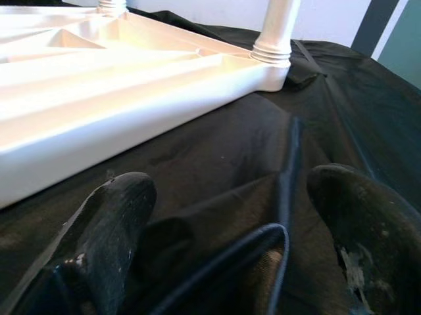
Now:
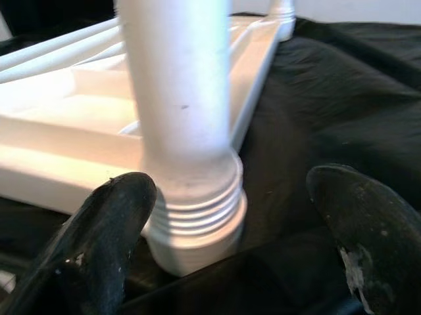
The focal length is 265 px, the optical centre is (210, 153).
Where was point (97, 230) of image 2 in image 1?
on the gripper
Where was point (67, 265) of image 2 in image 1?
on the gripper
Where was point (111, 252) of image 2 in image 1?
on the gripper
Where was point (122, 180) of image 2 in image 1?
on the gripper
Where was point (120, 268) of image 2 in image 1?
on the gripper
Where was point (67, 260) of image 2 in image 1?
on the gripper
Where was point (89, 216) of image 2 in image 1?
on the gripper
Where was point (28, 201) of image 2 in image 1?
out of view
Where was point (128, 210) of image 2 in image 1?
on the gripper
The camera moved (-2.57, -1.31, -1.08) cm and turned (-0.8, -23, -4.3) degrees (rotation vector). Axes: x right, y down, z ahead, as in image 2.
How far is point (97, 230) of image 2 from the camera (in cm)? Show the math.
In image 1: it moves with the camera, so can't triangulate
Depth by eye ≈ 6.3 cm
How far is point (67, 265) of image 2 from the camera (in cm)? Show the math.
In image 1: it moves with the camera, so can't triangulate
Depth by eye ≈ 5.5 cm
